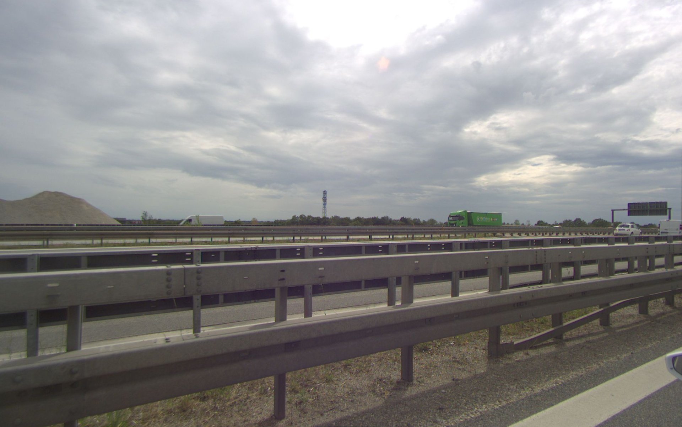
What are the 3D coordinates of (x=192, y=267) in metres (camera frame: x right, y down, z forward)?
(-1.64, 0.53, 3.81)

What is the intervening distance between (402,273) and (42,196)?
84.3m

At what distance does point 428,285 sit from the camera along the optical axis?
7838mm

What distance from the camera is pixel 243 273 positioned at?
9.11 metres

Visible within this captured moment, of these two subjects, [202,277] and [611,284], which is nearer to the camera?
[611,284]

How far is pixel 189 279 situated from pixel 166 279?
477 millimetres

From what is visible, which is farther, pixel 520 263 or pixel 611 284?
pixel 611 284

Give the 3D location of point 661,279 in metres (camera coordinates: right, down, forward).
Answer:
(5.22, 1.00, 5.74)

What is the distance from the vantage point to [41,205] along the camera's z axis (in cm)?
6360

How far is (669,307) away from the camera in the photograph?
6235 millimetres

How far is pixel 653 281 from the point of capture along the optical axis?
552 cm

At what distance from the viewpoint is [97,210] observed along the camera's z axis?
6910 cm

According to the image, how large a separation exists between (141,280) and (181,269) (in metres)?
5.22

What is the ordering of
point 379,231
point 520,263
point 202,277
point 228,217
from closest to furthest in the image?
point 520,263
point 202,277
point 379,231
point 228,217

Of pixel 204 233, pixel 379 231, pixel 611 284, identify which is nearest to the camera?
pixel 611 284

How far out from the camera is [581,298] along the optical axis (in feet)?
14.4

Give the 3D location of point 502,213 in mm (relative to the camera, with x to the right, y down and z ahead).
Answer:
(32270, -486, 71141)

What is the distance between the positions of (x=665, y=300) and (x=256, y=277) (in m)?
8.51

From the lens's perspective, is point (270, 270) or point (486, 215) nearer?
point (270, 270)

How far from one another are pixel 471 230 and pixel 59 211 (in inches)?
2799

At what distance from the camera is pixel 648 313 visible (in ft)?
19.5

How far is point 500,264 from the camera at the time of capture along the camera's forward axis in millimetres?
3977

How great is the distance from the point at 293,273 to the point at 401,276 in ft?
20.2
